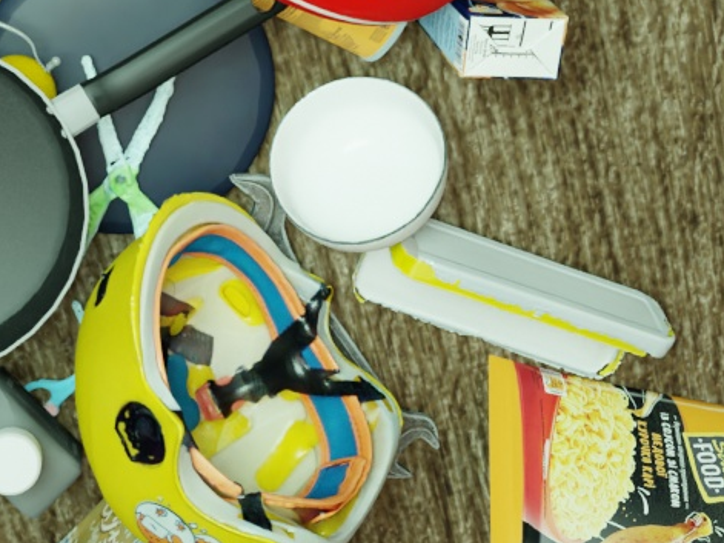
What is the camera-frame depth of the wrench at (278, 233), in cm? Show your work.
Opposite edges: (250, 173), (410, 478)
True size across the line of sight ≈ 23.9 cm
Apparent size = sqrt((410 - 250)^2 + (478 - 173)^2) = 344 px
Focal length ≈ 1410 px
Depth = focal length * true size / apparent size = 1410 * 23.9 / 344 = 98.0 cm
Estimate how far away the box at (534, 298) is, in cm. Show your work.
Opposite edges: (371, 251), (666, 353)
True size across the line of sight ≈ 21.2 cm
Apparent size = sqrt((666 - 371)^2 + (353 - 251)^2) = 312 px
Depth = focal length * true size / apparent size = 1410 * 21.2 / 312 = 95.8 cm
